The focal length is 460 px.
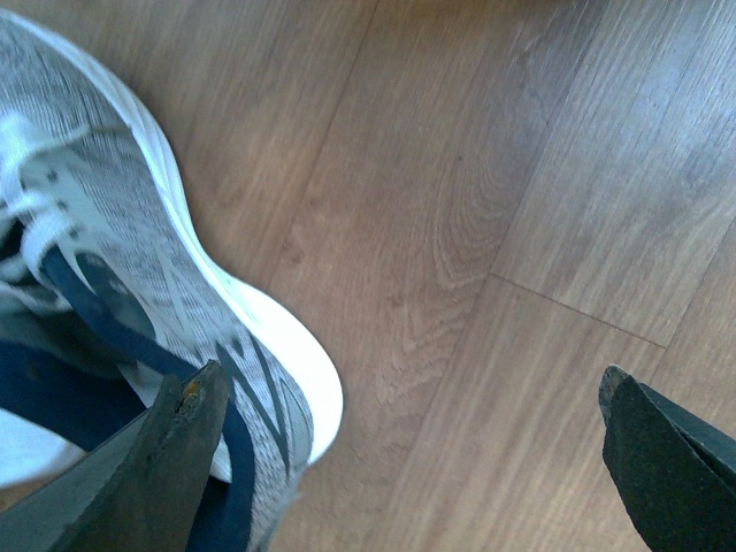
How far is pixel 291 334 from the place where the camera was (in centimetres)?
23.2

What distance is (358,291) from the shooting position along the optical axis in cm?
24.3

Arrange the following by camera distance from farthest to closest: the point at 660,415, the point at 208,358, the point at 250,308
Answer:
the point at 250,308, the point at 208,358, the point at 660,415

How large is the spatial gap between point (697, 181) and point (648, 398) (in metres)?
0.202

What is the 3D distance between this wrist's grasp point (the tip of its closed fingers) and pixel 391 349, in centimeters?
14.5

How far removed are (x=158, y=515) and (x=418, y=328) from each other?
182 millimetres

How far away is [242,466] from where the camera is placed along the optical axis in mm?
154

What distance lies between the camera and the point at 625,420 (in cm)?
8.9

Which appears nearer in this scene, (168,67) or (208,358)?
(208,358)

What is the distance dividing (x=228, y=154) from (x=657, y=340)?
0.246 metres

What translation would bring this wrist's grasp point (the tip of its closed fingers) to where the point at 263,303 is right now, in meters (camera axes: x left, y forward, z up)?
(0.061, 0.131, 0.011)

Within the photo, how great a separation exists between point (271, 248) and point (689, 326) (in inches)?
8.86

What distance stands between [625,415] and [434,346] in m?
0.158

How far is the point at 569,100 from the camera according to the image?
9.03 inches

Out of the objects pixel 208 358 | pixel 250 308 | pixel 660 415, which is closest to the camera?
pixel 660 415

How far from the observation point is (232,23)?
0.228 meters

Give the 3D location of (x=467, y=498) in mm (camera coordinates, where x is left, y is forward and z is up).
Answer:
(-56, 256, -121)

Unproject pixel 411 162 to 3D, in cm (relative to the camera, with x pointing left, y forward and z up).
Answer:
(-2.2, 23.4, 6.1)

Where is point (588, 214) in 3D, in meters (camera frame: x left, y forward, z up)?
(-0.114, 0.235, 0.035)

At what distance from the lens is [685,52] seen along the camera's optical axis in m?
0.226

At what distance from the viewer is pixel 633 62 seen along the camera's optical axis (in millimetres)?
227

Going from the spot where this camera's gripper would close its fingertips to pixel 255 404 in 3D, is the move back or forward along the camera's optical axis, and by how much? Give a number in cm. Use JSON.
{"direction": "forward", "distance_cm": 6.7}

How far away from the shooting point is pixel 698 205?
9.22 inches

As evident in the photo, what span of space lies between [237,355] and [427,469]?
0.137 m

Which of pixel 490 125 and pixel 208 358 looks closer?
pixel 208 358

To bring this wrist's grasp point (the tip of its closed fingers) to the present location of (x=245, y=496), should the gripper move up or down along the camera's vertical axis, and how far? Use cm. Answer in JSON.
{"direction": "down", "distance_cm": 4.9}

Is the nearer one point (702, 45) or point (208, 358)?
point (208, 358)
